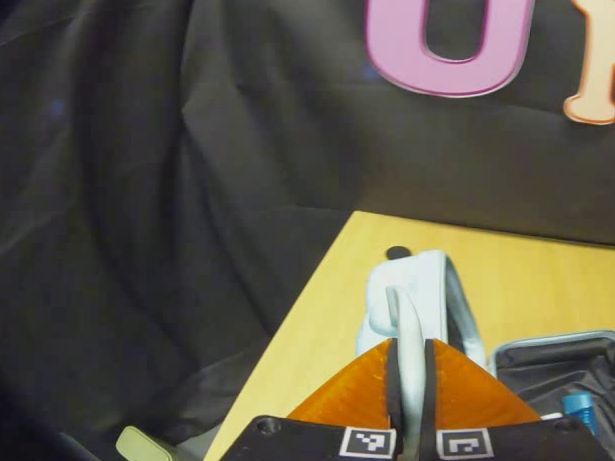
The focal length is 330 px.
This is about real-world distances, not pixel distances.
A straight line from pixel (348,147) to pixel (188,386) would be 814 mm long.
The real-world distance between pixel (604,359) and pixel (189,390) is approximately 935 mm.
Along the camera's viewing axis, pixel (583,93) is 354 mm out.
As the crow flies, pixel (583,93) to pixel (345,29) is 462 mm.
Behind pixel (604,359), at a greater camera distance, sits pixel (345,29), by 192 mm.
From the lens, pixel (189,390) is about 743 mm away.
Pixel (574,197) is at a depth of 490 mm.
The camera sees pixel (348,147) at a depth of 653 mm.
